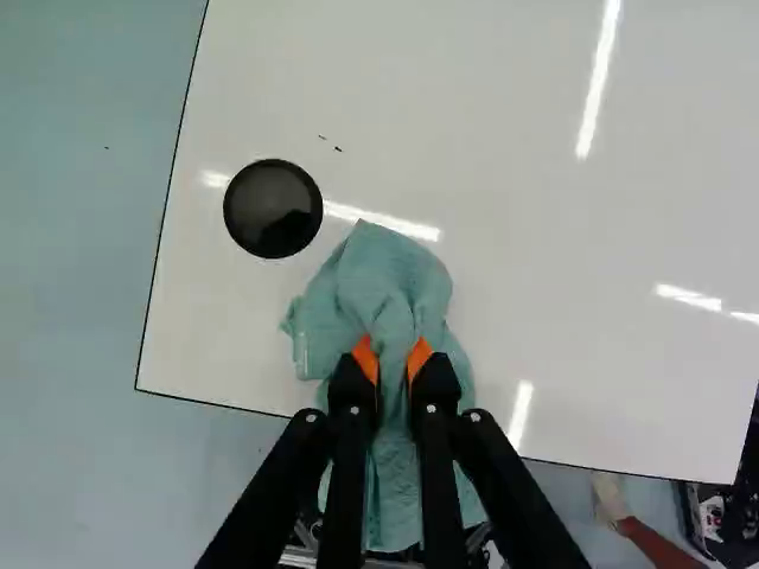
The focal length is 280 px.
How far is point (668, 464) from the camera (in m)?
0.27
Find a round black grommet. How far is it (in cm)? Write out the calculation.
Location: (273, 200)
Endpoints: (223, 208), (321, 208)
Apparent size = 321 - 223 = 98 px
Physical size ≈ 9.0 cm
Depth = focal length * physical size / apparent size = 280 * 9.0 / 98 = 25.7 cm
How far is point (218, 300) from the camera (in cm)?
26.2
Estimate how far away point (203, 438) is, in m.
1.01
